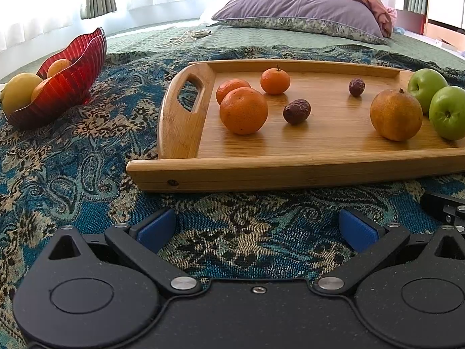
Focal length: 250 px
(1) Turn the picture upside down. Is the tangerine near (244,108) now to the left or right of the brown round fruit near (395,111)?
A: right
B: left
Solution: A
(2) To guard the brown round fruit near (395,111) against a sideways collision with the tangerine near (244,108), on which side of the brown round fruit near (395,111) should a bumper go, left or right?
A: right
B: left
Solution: B
